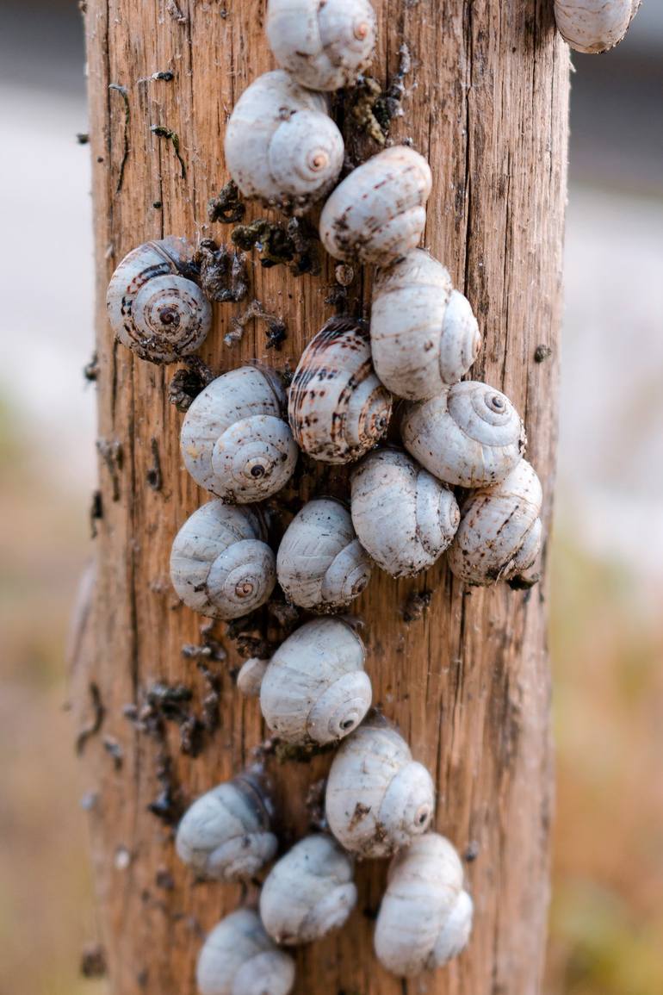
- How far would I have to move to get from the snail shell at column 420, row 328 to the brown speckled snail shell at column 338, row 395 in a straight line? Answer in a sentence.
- The distance of the snail shell at column 420, row 328 from the brown speckled snail shell at column 338, row 395 is about 12 millimeters.
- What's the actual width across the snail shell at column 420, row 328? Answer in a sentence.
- The span of the snail shell at column 420, row 328 from edge to edge is 12 millimeters.
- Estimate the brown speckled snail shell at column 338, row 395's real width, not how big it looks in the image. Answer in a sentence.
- The breadth of the brown speckled snail shell at column 338, row 395 is about 12 millimeters.
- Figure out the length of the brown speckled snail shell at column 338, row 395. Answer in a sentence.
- Lengthwise, the brown speckled snail shell at column 338, row 395 comes in at around 17 millimeters.
